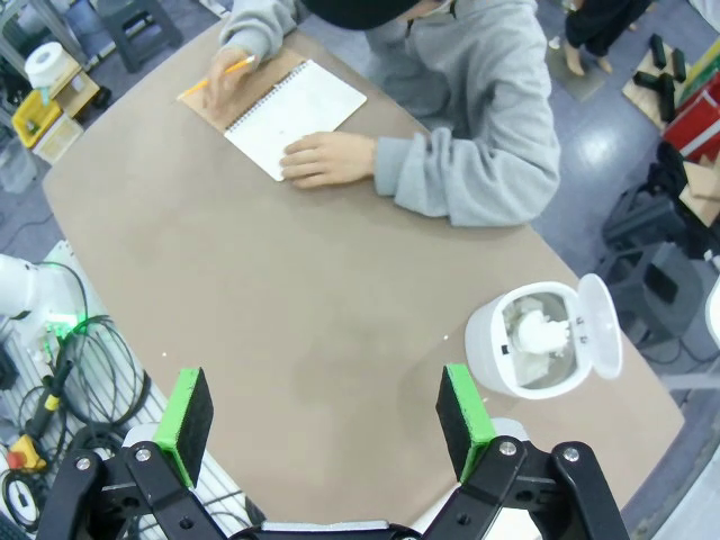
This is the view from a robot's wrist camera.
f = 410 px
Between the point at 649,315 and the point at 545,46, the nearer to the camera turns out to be the point at 545,46.
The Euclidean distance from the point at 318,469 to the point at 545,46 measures 73.3 cm.
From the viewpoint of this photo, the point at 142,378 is 70.7 cm away.
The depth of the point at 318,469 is 54.3 cm.
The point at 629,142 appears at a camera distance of 164.0 cm.
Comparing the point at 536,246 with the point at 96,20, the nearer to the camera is the point at 536,246.
